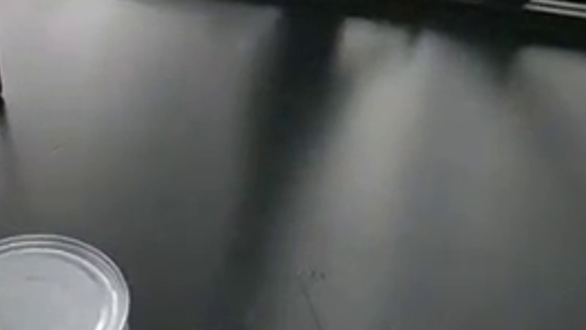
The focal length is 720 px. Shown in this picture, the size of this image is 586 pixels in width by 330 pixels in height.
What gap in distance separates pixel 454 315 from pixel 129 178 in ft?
0.615

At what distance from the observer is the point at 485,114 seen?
19.31 inches

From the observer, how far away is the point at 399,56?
54.0cm

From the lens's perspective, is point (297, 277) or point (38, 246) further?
point (297, 277)

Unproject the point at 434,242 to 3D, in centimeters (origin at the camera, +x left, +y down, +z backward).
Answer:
(-7.1, 4.1, -38.8)

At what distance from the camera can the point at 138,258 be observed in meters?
0.355

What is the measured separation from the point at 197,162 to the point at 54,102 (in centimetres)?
11.4

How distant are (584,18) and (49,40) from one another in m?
0.393

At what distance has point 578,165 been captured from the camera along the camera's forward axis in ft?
1.492

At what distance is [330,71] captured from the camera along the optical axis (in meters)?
0.517

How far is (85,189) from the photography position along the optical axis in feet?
1.288

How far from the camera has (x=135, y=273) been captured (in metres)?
0.347

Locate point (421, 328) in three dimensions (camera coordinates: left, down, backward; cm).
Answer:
(-5.7, 7.6, -33.9)

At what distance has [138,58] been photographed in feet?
1.678

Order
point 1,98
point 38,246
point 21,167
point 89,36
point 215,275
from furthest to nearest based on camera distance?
point 89,36 → point 1,98 → point 21,167 → point 215,275 → point 38,246

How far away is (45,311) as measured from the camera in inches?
10.96

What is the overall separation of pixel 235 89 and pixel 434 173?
142 millimetres

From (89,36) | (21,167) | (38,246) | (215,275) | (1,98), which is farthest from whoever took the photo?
(89,36)

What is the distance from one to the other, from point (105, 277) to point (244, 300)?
73mm

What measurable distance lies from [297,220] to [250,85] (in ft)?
0.452

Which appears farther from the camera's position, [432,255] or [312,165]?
[312,165]

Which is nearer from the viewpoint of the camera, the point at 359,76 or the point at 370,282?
the point at 370,282

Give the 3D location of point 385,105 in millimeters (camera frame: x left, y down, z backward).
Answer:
(-57, -37, -488)
